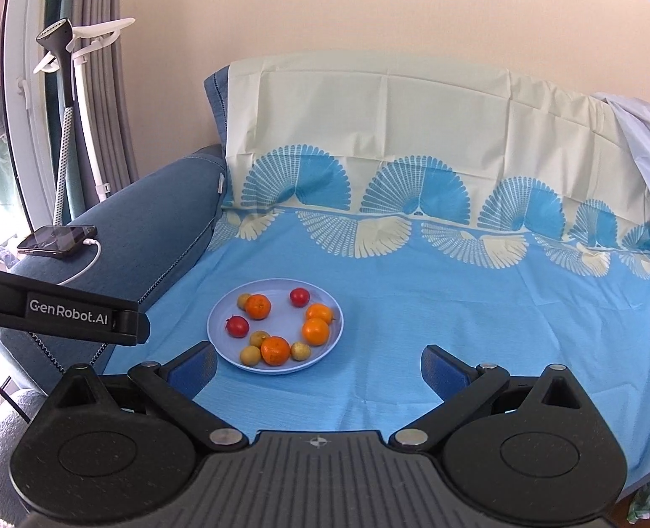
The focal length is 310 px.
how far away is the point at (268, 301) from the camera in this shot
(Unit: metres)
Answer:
0.453
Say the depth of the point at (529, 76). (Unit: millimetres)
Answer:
572
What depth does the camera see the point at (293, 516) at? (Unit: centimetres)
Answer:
3.6
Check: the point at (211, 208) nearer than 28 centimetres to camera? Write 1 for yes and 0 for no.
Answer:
0
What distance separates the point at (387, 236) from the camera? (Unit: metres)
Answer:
0.657
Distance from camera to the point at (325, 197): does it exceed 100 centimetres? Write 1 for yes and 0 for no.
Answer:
0
